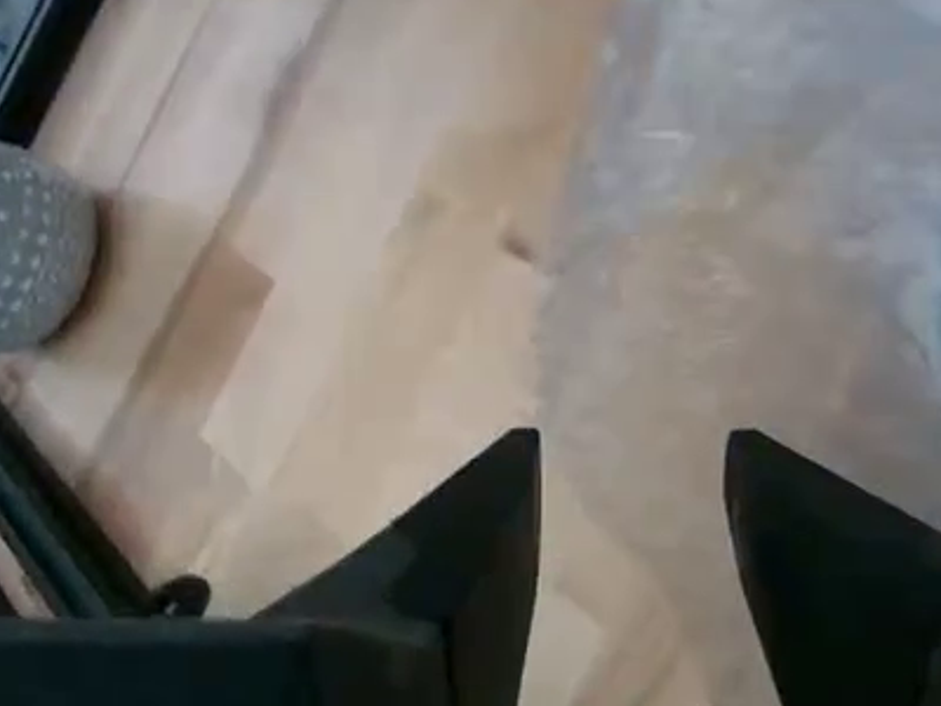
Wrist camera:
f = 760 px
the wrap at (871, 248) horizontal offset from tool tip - 6cm right
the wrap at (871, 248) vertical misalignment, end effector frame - 1cm up
